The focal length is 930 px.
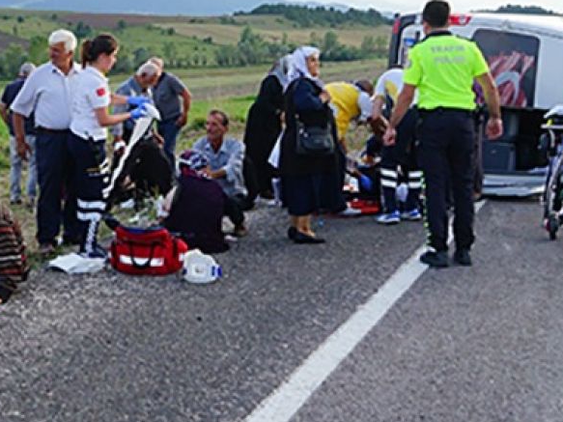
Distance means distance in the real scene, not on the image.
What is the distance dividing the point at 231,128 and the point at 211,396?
16.2m

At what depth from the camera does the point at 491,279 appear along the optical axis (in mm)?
7129

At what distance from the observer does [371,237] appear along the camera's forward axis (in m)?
8.66

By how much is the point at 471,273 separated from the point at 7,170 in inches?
402

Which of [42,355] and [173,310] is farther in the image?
[173,310]

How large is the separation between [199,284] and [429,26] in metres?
2.90

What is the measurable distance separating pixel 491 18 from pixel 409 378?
23.9ft

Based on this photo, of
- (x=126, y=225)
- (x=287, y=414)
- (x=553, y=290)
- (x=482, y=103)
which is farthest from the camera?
(x=482, y=103)

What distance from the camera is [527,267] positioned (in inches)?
298

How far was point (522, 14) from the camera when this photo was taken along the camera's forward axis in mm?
12080

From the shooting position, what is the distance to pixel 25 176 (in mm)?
13849

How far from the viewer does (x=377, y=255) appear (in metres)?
7.88

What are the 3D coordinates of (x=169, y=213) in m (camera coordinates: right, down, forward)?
(-0.98, 0.03, 8.11)

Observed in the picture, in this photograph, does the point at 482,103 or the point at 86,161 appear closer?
the point at 86,161

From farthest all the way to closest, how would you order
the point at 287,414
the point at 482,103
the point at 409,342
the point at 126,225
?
the point at 482,103 > the point at 126,225 > the point at 409,342 > the point at 287,414

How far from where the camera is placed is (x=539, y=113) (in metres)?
11.0

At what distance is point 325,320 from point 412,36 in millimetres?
7447

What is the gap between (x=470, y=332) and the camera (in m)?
5.80

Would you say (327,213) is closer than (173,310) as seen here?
No

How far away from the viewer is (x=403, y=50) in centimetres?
1282

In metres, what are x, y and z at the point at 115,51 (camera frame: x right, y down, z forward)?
(-1.38, -1.33, 7.65)

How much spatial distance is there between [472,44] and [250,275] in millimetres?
2619

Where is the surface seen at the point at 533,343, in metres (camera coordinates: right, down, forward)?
(1.47, 0.77, 5.64)
